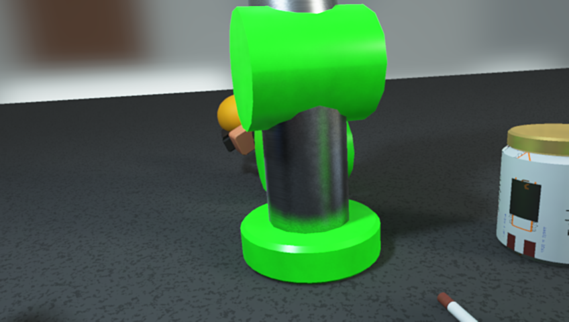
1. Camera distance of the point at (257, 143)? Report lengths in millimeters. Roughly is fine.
543 mm
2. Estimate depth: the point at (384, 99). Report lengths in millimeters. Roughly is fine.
1943 mm
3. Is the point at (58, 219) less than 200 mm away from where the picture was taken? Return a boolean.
false
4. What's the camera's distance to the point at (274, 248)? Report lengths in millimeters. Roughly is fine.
320 mm
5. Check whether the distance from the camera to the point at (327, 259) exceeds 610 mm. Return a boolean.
false
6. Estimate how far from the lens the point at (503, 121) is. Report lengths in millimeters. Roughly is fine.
1055 mm
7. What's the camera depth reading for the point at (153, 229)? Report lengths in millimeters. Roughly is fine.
460 mm
